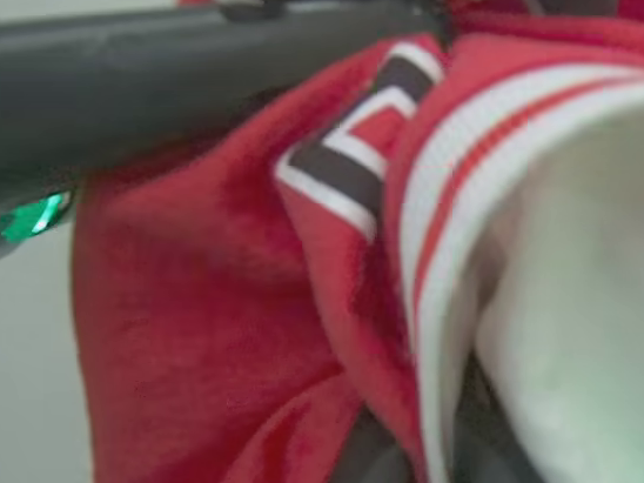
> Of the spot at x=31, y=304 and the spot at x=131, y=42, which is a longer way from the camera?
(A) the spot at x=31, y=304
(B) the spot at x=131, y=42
(A) the spot at x=31, y=304
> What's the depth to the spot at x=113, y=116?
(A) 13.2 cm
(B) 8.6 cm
(B) 8.6 cm
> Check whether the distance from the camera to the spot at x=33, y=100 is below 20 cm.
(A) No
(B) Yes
(B) Yes
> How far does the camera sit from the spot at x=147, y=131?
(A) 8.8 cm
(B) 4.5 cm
(A) 8.8 cm
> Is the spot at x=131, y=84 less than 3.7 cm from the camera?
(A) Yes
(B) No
(B) No
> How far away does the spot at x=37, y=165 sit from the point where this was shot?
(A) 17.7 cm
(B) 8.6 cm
(B) 8.6 cm
